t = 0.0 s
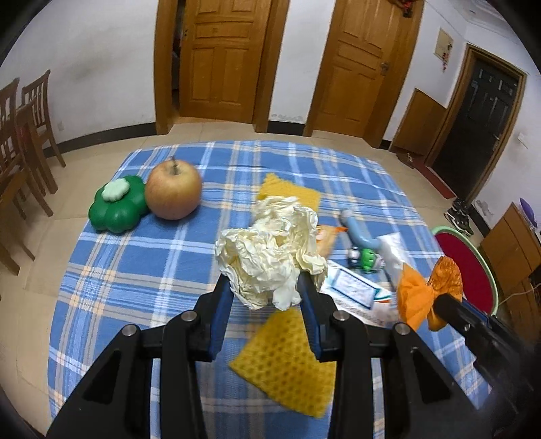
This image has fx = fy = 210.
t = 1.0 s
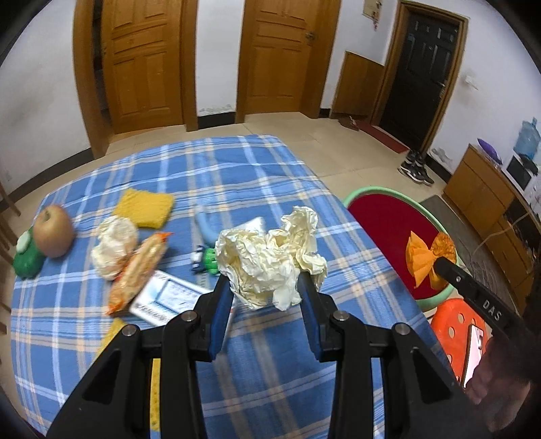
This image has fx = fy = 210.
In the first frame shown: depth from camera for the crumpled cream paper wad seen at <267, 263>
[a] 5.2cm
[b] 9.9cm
[b] 9.9cm
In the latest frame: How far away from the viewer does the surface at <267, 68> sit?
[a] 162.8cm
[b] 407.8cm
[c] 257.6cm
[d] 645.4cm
[a] 162.8cm
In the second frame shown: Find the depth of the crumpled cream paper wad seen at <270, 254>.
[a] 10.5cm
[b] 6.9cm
[a] 10.5cm
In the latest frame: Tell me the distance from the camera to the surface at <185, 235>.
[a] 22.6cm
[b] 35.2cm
[a] 22.6cm
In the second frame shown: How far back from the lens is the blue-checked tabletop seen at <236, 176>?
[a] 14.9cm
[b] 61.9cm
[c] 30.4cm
[c] 30.4cm
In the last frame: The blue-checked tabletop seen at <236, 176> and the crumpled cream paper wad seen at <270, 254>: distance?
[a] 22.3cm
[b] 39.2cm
[a] 22.3cm
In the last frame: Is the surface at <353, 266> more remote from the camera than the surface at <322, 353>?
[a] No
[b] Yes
[b] Yes
